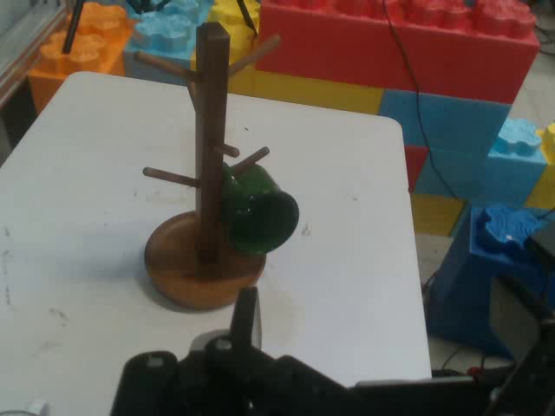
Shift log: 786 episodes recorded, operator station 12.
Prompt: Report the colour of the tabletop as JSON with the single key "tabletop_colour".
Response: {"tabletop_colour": "white"}

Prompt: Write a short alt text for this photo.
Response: Green mug on a wooden stand

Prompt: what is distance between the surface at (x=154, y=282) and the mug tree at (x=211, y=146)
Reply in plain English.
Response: The mug tree at (x=211, y=146) lies at a distance from the surface at (x=154, y=282) of about 0.197 metres.

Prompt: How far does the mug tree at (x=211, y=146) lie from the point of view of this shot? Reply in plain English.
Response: The scene depth at the mug tree at (x=211, y=146) is 0.517 metres.

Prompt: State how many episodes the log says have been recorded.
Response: The log says 786 episodes have been recorded.

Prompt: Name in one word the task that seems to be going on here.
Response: Hanging

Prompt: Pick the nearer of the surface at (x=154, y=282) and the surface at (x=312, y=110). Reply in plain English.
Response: Of the two, the surface at (x=154, y=282) and the surface at (x=312, y=110), the one nearest the camera is the surface at (x=154, y=282).

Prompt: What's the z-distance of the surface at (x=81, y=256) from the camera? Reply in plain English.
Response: The surface at (x=81, y=256) is at a depth of 0.649 metres.

